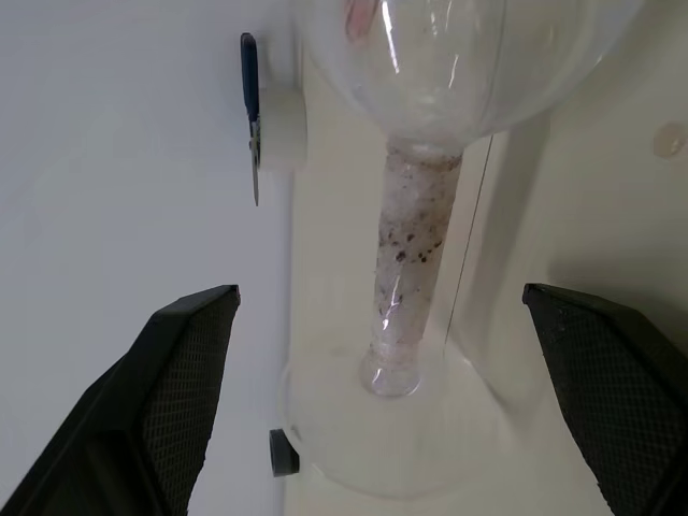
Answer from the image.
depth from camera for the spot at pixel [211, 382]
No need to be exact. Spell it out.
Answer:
Three inches.
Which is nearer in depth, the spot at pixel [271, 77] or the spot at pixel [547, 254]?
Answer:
The spot at pixel [547, 254].
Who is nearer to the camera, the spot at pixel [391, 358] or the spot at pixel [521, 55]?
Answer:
The spot at pixel [521, 55].
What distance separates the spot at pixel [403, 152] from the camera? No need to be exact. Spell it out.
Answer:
Four inches.
